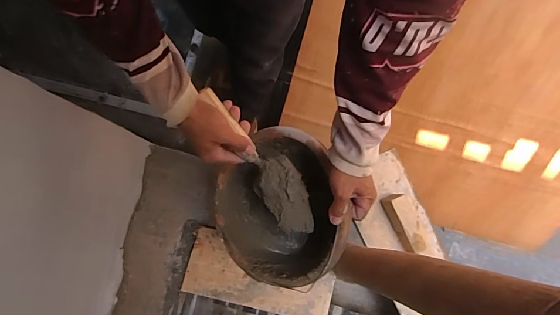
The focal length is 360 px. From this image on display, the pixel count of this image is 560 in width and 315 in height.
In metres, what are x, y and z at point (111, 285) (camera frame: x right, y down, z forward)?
(-0.339, 0.258, 0.687)

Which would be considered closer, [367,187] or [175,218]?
[367,187]

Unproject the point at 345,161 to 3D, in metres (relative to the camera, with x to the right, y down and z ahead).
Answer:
(0.089, 0.006, 0.510)

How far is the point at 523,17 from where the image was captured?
0.84m

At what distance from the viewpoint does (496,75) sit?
93.3cm

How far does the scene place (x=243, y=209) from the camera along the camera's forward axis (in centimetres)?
66.7

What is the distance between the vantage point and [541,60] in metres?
0.90

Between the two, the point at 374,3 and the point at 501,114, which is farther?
the point at 501,114

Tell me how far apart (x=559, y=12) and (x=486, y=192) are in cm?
52.3

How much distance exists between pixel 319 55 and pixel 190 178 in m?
0.48

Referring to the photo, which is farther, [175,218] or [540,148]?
[540,148]

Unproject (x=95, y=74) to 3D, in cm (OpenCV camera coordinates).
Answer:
(-64.7, -28.9, 123.2)

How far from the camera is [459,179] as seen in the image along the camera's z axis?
1.12 metres

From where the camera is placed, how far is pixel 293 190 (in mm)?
561

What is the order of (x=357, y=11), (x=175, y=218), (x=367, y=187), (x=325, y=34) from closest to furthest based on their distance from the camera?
1. (x=357, y=11)
2. (x=367, y=187)
3. (x=175, y=218)
4. (x=325, y=34)

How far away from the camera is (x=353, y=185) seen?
516mm

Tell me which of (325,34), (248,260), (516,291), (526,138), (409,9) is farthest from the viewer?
(526,138)

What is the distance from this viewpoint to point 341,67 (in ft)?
1.56

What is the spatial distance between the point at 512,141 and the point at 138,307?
1.05m

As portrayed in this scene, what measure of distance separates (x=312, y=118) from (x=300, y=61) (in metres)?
0.17

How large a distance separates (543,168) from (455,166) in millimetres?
246

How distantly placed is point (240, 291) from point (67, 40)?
3.372 feet

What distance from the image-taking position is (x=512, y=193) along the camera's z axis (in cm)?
115.7
